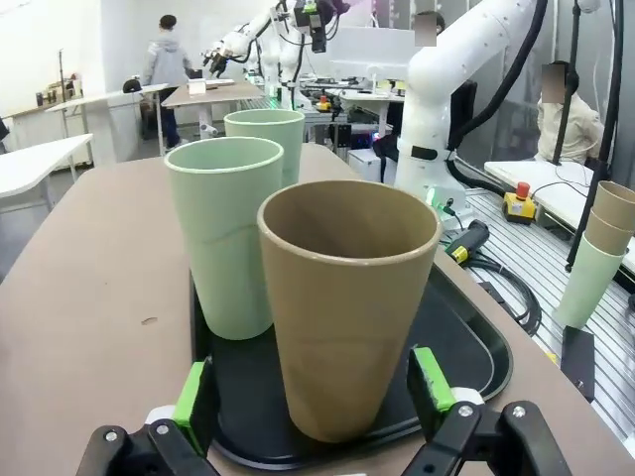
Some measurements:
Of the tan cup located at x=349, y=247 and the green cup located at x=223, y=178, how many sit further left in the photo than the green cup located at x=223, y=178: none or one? none
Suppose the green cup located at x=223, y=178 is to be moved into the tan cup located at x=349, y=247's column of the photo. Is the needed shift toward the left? no
